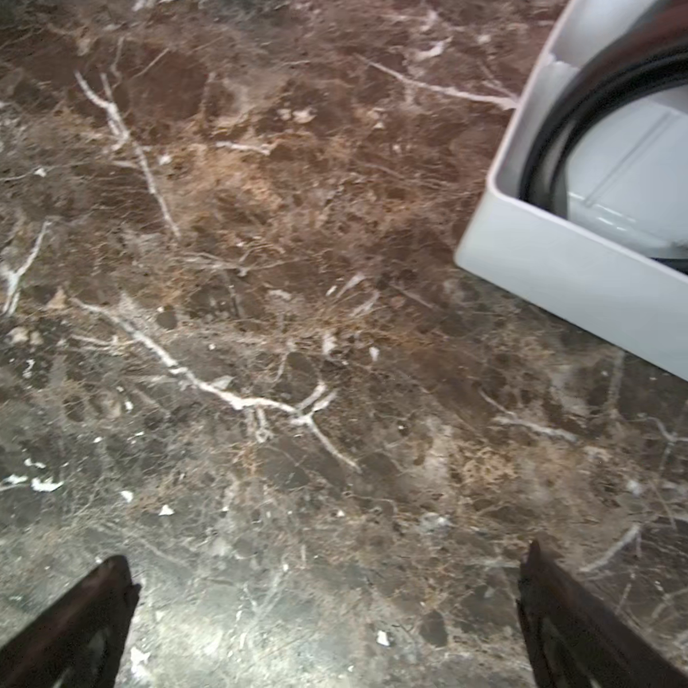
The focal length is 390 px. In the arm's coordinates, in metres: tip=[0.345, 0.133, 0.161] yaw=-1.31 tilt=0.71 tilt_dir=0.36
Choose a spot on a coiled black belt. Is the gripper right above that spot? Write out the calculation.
Coiled black belt: at (677, 51)
Going straight down, the gripper lands at: (345, 503)
Gap right in the picture ≈ 0.137 m
Gap up in the picture ≈ 0.172 m
Picture right, in the arm's axes = (cos(yaw), sin(yaw)) = (cos(-1.31), sin(-1.31)) = (0.258, -0.966)
Picture up, in the arm's axes = (-sin(yaw), cos(yaw)) = (0.966, 0.258)
Move = gap right * picture right + gap up * picture up = 0.137 * (0.258, -0.966) + 0.172 * (0.966, 0.258) = (0.201, -0.088) m
New position = tip + move = (0.345, 0.133) + (0.201, -0.088) = (0.546, 0.045) m
Length of the move = sqrt(0.201^2 + (-0.088)^2) = 0.219 m
Lined up (within 0.02 m)? 0.219 >= 0.02, so no
